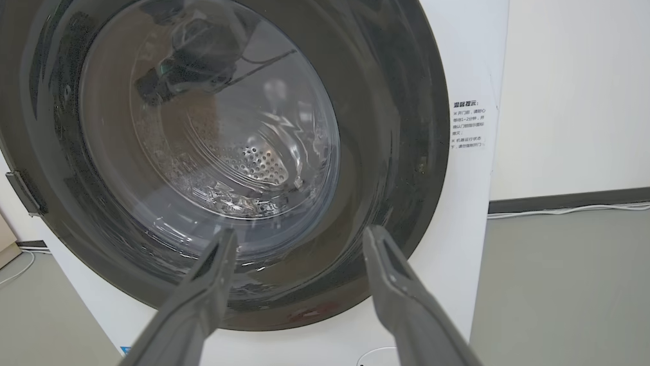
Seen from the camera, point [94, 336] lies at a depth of 687mm.
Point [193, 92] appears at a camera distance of 343mm.
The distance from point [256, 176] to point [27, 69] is 265mm.
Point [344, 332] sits 469mm from the camera.
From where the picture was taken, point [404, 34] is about 236mm away.
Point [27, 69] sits 288mm from the camera.
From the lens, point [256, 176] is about 392mm away.
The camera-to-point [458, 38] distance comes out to 271mm.
